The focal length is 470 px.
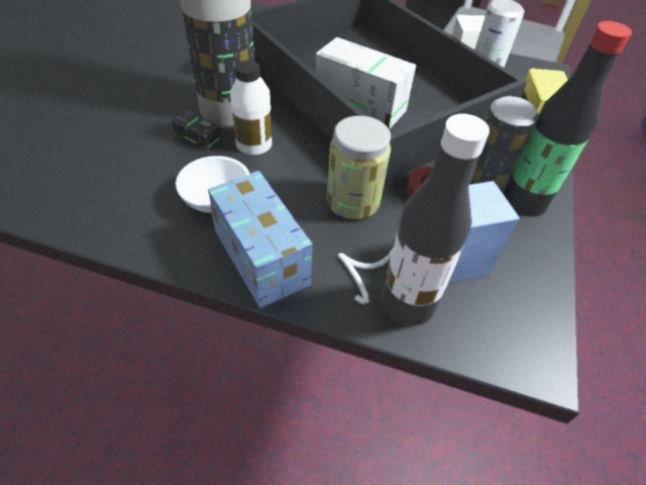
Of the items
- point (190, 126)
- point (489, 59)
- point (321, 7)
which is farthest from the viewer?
point (321, 7)

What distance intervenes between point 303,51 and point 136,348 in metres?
1.03

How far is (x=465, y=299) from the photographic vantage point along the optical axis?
522 millimetres

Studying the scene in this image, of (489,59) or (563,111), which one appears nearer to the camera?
(563,111)

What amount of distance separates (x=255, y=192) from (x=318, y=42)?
1.565 feet

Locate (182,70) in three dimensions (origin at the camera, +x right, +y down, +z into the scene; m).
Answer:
(-0.237, -0.289, 0.792)

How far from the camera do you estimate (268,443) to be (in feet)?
4.17

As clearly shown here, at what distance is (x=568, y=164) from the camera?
543 mm

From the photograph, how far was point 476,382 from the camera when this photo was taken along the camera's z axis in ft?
1.52

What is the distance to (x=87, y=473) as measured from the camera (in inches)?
47.40

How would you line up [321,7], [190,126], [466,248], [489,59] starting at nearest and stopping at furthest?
[466,248]
[190,126]
[489,59]
[321,7]

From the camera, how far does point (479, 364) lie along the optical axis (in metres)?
0.47

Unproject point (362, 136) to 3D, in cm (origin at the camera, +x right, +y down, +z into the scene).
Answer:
(4.4, -11.6, 51.9)

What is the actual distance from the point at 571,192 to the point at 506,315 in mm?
242

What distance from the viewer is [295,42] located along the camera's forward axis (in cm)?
85.6

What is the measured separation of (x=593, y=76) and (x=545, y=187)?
0.454 ft

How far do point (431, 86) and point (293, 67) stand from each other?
0.24 metres

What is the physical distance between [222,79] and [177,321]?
102.7 centimetres

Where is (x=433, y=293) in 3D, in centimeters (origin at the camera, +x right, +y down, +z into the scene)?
(10.6, 4.9, 45.3)

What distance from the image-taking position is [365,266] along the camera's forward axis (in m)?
0.54

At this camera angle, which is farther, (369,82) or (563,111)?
(369,82)

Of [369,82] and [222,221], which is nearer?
[222,221]

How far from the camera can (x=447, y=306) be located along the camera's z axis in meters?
0.52
